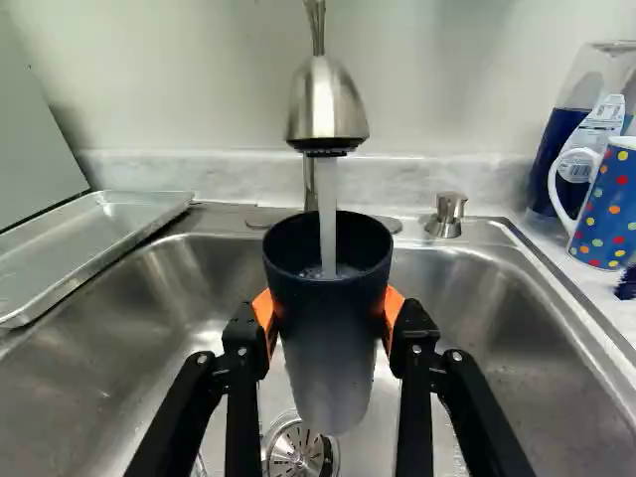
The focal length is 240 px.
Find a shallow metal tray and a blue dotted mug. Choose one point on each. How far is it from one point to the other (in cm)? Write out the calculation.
Shallow metal tray: pixel (58, 248), depth ~ 40.6 cm
Blue dotted mug: pixel (594, 226), depth ~ 27.8 cm
Difference in the image plane ~ 79.7 cm
Depth difference = 40.6 - 27.8 = 12.8 cm
Straight-line distance = sqrt(difference in the image plane**2 + depth difference**2) = sqrt(79.7**2 + 12.8**2) = 80.7 cm
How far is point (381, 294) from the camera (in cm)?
12.0
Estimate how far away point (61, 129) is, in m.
0.479
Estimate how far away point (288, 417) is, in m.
0.352
